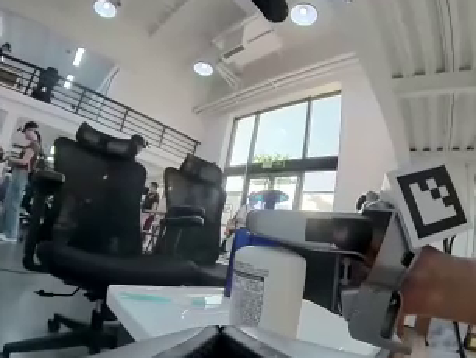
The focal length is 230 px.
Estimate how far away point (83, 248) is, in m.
1.011
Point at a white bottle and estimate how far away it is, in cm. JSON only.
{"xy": [268, 276], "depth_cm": 19.6}
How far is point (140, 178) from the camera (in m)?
1.310
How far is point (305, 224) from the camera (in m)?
0.193
